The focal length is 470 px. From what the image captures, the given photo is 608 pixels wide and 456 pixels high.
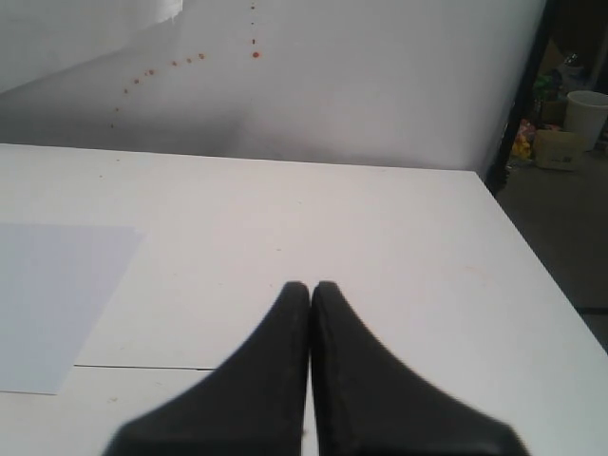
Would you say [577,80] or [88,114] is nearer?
[88,114]

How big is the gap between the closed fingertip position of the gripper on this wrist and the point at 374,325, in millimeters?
322

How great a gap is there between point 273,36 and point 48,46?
0.332 metres

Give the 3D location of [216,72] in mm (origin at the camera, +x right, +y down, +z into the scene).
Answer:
(-133, -208, 716)

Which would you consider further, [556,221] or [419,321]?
[556,221]

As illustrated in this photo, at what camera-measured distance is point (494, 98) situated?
2.391 ft

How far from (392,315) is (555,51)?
3745mm

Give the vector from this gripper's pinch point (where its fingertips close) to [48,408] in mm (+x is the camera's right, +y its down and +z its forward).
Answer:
(-181, 106, 212)

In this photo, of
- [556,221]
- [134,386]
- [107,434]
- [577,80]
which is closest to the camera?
[107,434]

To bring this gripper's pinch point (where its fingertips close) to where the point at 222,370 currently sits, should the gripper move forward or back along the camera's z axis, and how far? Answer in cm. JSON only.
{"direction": "back", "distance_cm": 4.6}

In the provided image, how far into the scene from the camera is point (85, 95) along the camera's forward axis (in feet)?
2.419

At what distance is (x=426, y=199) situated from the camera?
644mm

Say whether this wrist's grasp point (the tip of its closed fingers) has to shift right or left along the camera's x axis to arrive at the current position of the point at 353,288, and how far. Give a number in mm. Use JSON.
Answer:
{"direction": "right", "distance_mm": 49}

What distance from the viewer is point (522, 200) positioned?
2.301 metres

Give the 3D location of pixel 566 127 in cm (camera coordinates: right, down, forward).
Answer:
(164.6, -50.9, 295.9)

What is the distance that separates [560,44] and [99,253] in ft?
12.627

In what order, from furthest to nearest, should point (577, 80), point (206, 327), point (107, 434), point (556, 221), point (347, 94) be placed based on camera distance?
1. point (577, 80)
2. point (556, 221)
3. point (347, 94)
4. point (206, 327)
5. point (107, 434)

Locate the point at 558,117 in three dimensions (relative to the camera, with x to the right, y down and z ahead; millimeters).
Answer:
(1669, -602, 3102)

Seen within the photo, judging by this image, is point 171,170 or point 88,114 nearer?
point 171,170

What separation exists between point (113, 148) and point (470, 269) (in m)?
0.590

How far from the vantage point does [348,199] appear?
0.630 meters

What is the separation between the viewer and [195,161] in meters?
0.690

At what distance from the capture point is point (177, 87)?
73.0cm

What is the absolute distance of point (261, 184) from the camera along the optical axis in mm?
645

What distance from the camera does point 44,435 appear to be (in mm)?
315

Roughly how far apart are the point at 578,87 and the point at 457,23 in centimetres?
323.4

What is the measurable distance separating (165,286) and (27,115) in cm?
48.7
